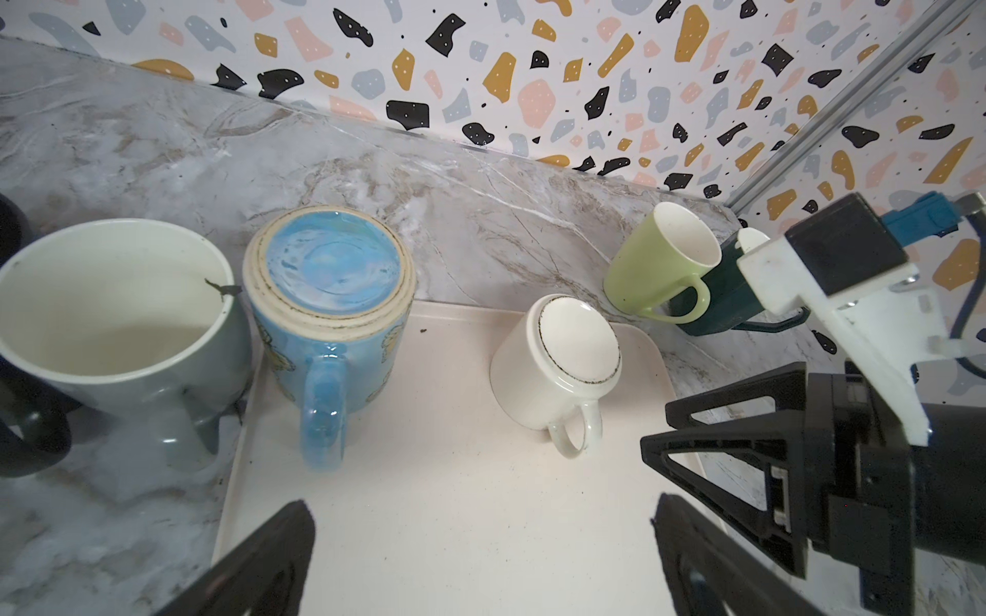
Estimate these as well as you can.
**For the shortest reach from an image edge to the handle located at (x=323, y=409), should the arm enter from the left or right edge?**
left

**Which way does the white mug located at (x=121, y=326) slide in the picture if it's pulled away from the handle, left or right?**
left

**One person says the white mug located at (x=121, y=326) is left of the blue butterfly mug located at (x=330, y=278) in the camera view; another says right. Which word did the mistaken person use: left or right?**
right

